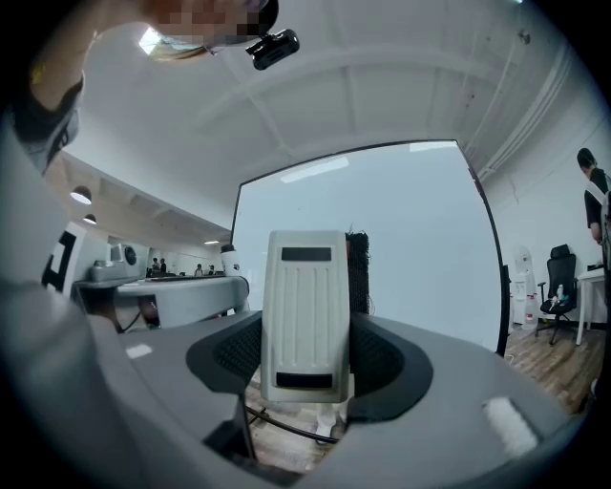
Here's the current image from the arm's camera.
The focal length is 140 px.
- So is the whiteboard at (410, 249) further from the camera than 40 inches, would you say?
- no
- Find the distance between the eraser at (305, 316) and the camera.
- It's roughly 3.0 inches from the lens.
- Which one is farther, camera-wise: the spot at pixel (247, 207) or the spot at pixel (291, 297)?
- That's the spot at pixel (247, 207).
- From the camera's point of view, which is nearer: the spot at pixel (310, 260) or the spot at pixel (266, 162)?
- The spot at pixel (310, 260), it seems.
- What is the depth value of the spot at pixel (312, 290)?
- The depth is 3.2 inches.
- Does the gap between the lens and the spot at pixel (283, 153) exceed 100 inches?
- no
- The spot at pixel (291, 297) to the whiteboard at (410, 249), how far?
- Approximately 20.0 inches.
- How far back from the lens is the spot at pixel (276, 347)?
- Roughly 2.8 inches from the viewpoint.
